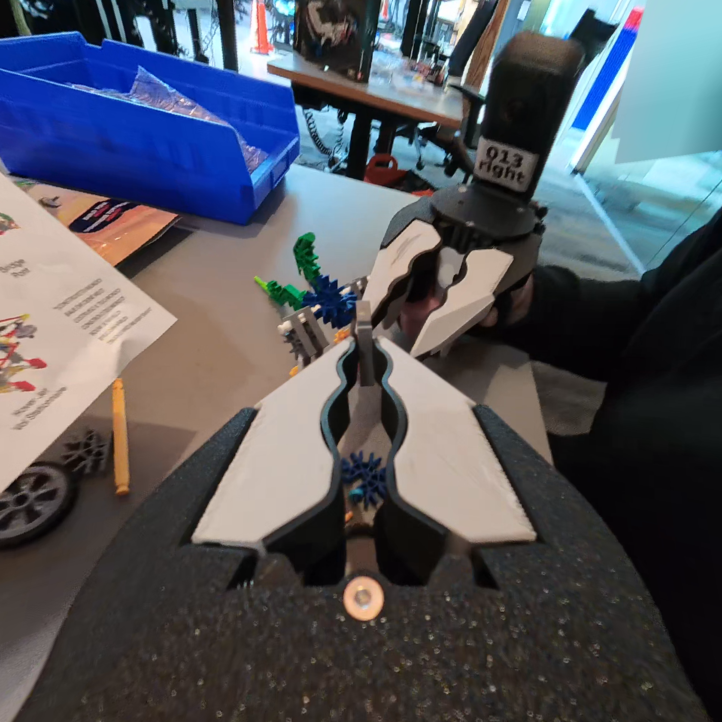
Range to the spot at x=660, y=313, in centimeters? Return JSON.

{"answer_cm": 27.0}

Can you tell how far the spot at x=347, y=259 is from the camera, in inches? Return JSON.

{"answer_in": 16.4}

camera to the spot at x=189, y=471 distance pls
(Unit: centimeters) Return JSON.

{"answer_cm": 7.6}

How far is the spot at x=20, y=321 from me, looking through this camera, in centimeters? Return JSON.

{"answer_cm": 13.9}

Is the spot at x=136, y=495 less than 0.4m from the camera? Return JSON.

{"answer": true}

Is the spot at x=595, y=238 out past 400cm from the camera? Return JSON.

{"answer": false}

